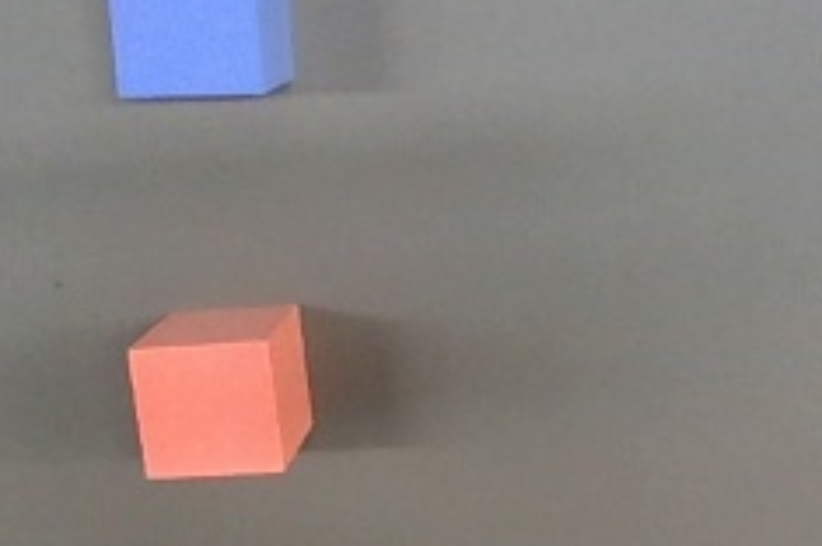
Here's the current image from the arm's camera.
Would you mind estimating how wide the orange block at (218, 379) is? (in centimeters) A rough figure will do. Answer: 7
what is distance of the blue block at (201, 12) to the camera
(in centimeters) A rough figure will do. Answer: 54
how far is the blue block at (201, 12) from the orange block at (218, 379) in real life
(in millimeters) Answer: 156
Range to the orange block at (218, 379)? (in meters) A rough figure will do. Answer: 0.58
